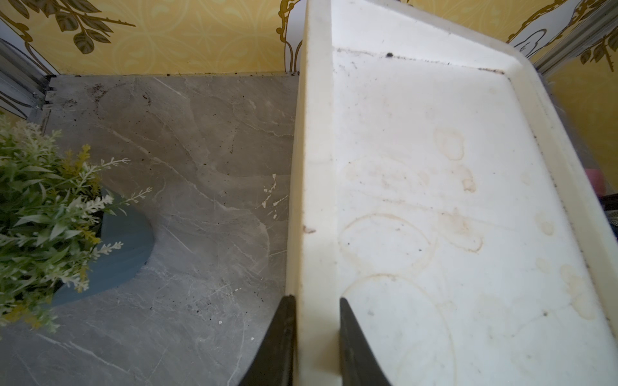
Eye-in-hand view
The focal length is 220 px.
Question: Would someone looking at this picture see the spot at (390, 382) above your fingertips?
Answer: No.

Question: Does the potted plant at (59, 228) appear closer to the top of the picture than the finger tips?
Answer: Yes.

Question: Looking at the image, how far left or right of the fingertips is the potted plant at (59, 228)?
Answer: It comes to 19.2 cm left.

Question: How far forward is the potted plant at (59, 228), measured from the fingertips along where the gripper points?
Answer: Roughly 7.3 cm ahead of the tips.

